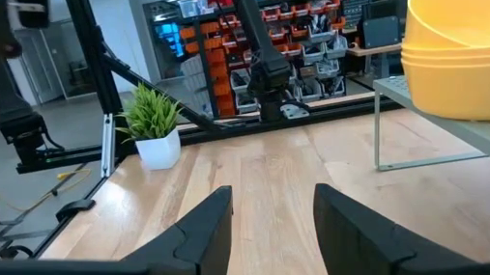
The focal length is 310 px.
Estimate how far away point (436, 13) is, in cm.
28.2
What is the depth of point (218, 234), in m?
0.076
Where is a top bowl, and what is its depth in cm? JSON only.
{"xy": [469, 12], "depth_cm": 27.8}
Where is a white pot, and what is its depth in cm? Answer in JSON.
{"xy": [158, 151], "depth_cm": 60.6}
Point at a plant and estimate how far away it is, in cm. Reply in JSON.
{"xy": [149, 114], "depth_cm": 57.9}
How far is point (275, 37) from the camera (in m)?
2.169
